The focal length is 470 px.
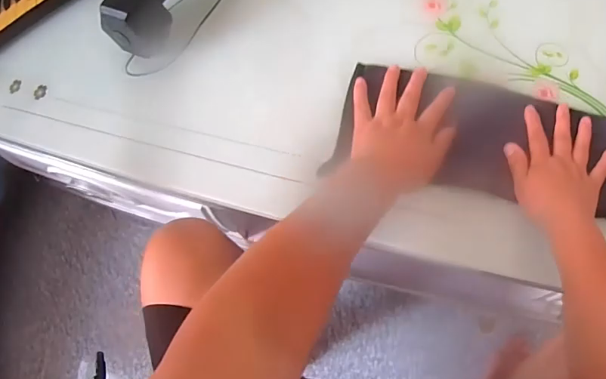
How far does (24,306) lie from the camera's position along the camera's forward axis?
1.014 m

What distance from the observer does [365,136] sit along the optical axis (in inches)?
20.45

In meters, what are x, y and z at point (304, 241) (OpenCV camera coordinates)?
(0.001, 0.042, 0.377)

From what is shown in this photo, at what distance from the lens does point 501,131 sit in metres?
0.522

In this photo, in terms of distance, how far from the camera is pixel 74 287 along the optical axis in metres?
1.022

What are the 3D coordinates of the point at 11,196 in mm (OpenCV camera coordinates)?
(-792, 9, 1059)

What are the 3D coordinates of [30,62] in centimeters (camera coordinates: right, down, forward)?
(-47.6, -20.6, 66.7)

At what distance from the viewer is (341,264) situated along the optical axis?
394mm

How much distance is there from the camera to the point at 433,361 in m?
0.881

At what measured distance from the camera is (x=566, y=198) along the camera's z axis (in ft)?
1.554

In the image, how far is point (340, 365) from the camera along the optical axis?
90.0cm

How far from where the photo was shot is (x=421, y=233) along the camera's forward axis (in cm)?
49.7
